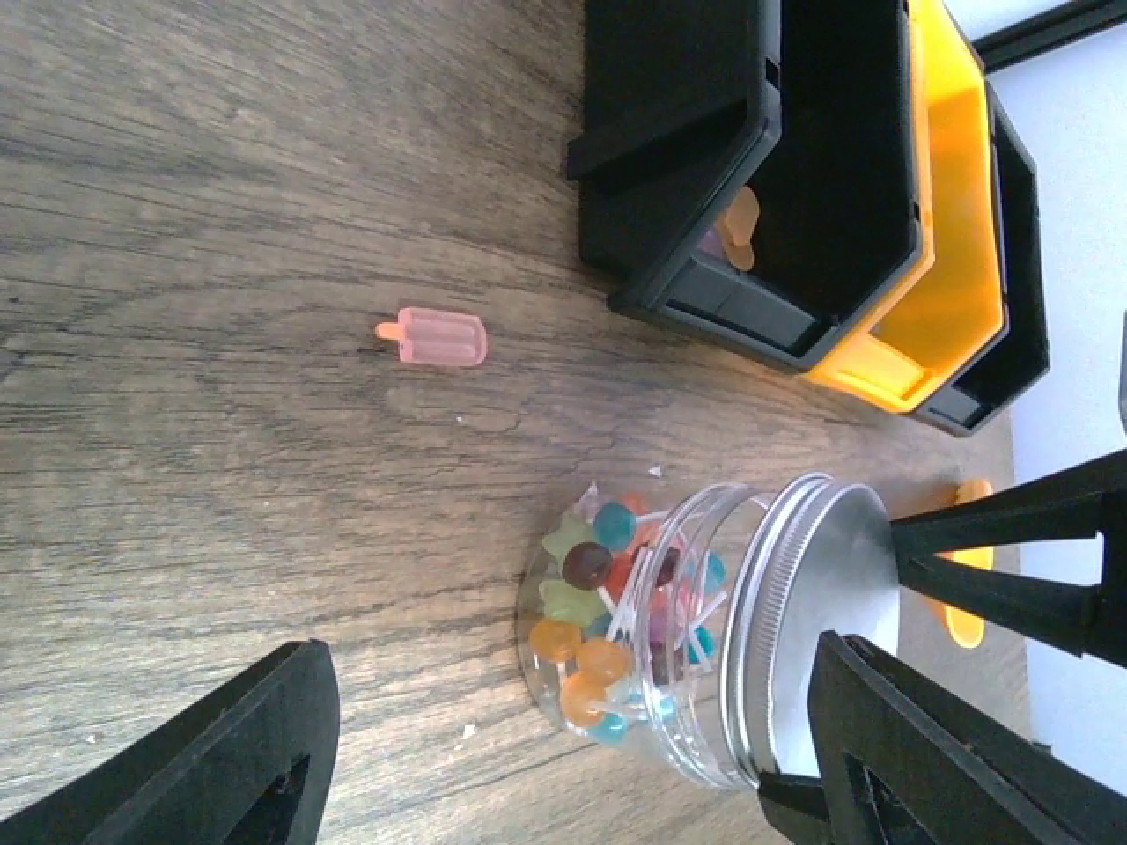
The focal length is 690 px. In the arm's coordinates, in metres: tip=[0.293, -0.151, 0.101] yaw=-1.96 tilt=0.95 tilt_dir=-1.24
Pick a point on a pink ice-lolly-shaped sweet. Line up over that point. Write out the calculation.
Pink ice-lolly-shaped sweet: at (444, 338)
Where the gripper would land: (286, 617)
Gap right in the image ≈ 0.039 m
Gap up in the image ≈ 0.072 m
Image right, in the arm's axes = (cos(yaw), sin(yaw)) = (cos(-1.96), sin(-1.96)) = (-0.379, -0.925)
Image up, in the arm's axes = (-sin(yaw), cos(yaw)) = (0.925, -0.379)
Move = gap right · image right + gap up · image up = 0.039 · (-0.379, -0.925) + 0.072 · (0.925, -0.379) = (0.052, -0.063) m
Goal = tip + move = (0.293, -0.151) + (0.052, -0.063) = (0.345, -0.214) m
Distance to move = √(0.052² + (-0.063)²) = 0.082 m
Already lined up (within 0.02 m)? 0.082 ≥ 0.02, so no
